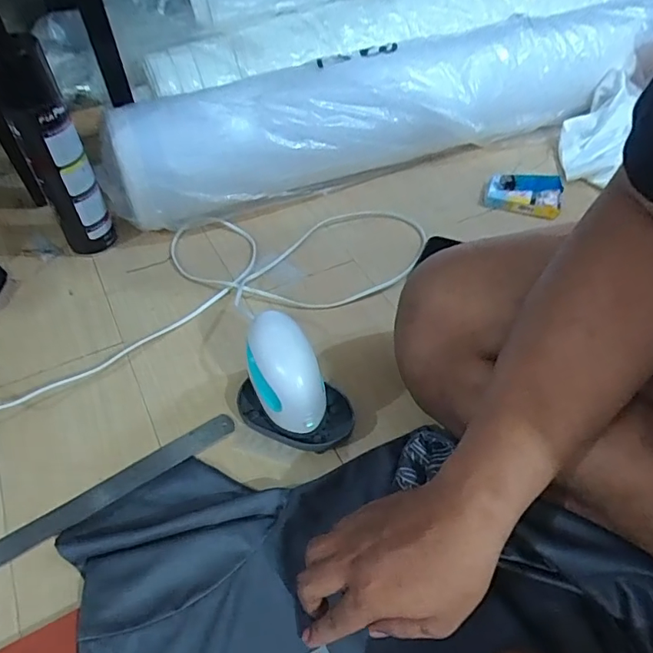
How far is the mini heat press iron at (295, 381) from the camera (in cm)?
44.6
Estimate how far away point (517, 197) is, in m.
0.669
